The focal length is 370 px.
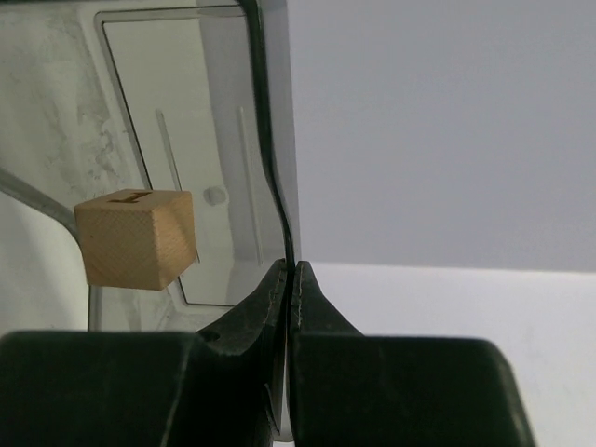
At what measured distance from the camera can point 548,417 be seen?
613mm

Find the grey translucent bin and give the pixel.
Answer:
(265,140)

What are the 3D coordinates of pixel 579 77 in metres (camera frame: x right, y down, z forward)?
(0.358, -0.188, 0.473)

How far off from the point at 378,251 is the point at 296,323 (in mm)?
715

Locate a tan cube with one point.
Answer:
[138, 237]

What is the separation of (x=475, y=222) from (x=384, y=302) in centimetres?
24.0

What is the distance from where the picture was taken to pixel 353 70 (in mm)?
491

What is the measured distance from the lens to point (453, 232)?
0.718m

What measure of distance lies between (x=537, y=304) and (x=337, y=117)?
52.1 centimetres

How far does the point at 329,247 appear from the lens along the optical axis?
0.779 meters

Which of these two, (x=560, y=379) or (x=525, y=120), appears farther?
(x=560, y=379)

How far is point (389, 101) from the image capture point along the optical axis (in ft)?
1.721

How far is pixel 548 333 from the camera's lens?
2.169ft

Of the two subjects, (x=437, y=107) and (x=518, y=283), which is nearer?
(x=437, y=107)

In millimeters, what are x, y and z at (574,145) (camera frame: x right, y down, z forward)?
(403, -114, 544)

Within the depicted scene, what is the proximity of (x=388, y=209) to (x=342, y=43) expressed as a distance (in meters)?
0.319

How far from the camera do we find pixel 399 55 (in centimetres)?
47.5

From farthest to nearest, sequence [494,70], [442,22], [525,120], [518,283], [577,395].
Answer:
[518,283]
[577,395]
[525,120]
[494,70]
[442,22]

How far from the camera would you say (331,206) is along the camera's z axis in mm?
687
